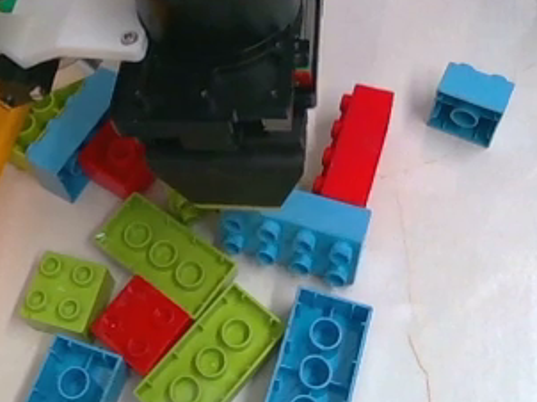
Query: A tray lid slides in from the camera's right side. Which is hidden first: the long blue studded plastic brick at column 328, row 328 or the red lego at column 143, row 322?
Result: the long blue studded plastic brick
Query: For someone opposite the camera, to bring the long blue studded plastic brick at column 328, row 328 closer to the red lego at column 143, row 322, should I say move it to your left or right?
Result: right
